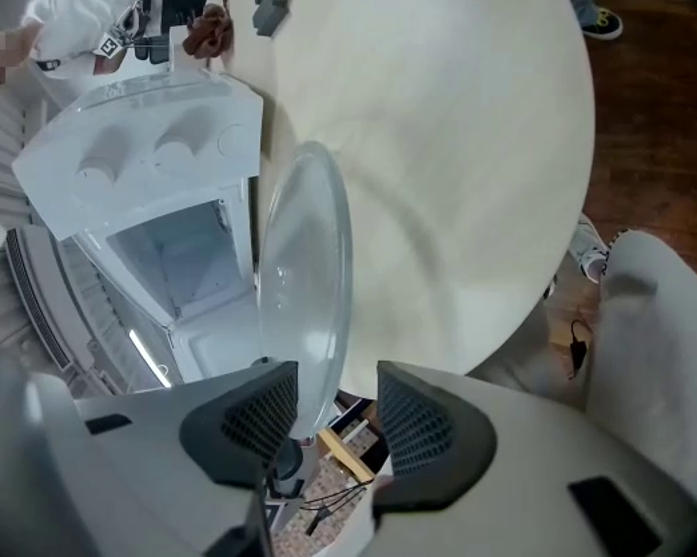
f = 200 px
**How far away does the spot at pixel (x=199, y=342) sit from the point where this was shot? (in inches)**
It's roughly 14.8 in from the lens.

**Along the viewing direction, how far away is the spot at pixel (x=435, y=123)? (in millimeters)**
Roughly 84 mm from the viewpoint.

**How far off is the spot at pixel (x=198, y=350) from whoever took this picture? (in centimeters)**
36.7 cm, roughly.

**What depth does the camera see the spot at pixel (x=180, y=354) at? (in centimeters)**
The spot at pixel (x=180, y=354) sits about 34.7 cm away.

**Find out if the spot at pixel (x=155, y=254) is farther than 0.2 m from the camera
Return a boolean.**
True

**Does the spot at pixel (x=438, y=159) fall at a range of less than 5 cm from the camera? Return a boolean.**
False

